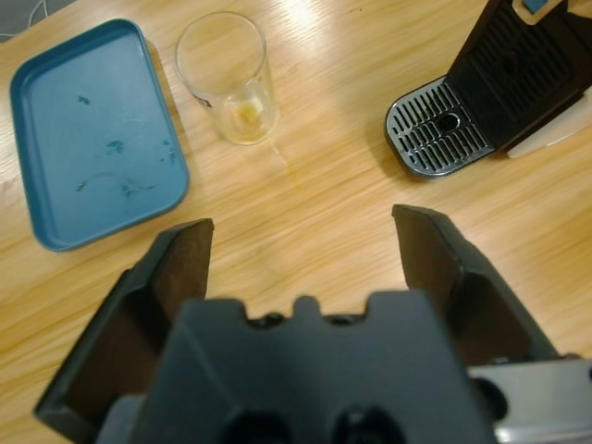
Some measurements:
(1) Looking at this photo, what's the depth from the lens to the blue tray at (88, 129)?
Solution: Approximately 11.5 inches.
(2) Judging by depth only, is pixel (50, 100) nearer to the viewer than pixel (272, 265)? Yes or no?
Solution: No.
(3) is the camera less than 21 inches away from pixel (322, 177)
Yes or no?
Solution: Yes.
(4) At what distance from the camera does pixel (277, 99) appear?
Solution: Approximately 11.2 inches.
